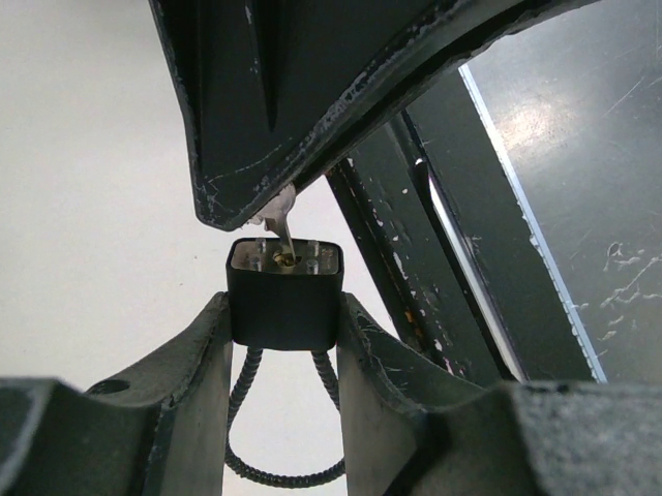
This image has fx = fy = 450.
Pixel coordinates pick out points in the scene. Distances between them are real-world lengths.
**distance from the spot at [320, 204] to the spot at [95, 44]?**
7.9 inches.

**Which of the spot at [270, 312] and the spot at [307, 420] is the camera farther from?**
The spot at [307, 420].

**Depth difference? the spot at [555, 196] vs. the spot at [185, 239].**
3.0 inches.

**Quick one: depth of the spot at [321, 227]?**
13.8 inches.

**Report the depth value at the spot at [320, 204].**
13.8 inches.

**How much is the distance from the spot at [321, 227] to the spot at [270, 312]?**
8.8 inches.

